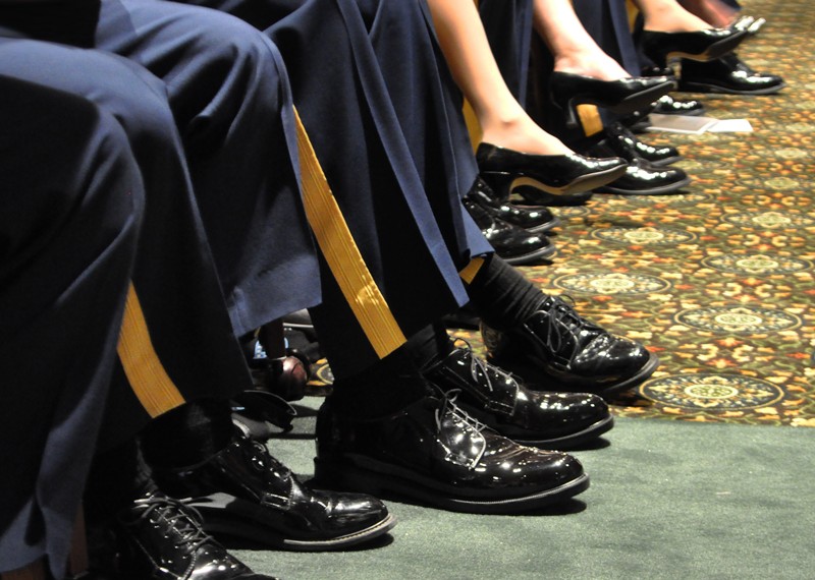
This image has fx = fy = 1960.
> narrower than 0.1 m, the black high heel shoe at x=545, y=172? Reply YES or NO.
YES.
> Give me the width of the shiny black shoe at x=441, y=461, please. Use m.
Just about 0.12 m.
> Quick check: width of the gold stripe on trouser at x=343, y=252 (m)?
About 0.04 m, judging by the image.
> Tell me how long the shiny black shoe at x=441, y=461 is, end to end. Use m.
0.30 m or so.
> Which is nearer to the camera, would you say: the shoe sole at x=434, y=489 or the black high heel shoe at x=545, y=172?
The nearer one is the shoe sole.
